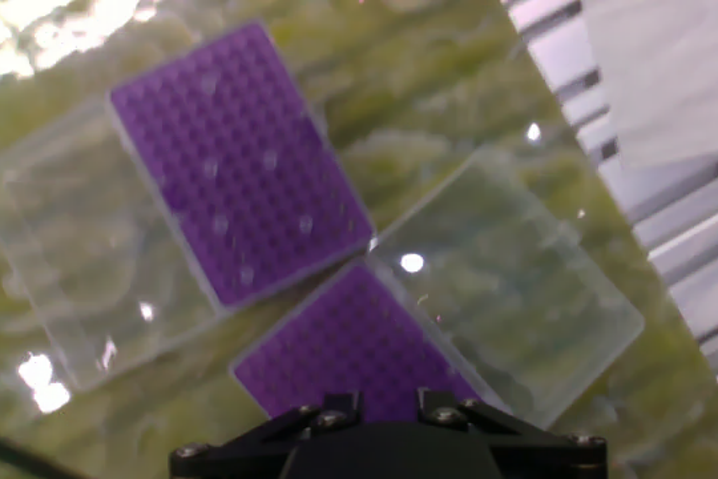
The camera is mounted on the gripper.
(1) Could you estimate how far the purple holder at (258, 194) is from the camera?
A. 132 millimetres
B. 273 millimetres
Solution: B
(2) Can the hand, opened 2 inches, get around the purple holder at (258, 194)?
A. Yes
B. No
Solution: B
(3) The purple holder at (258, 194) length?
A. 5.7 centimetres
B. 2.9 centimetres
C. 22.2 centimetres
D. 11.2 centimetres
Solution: D
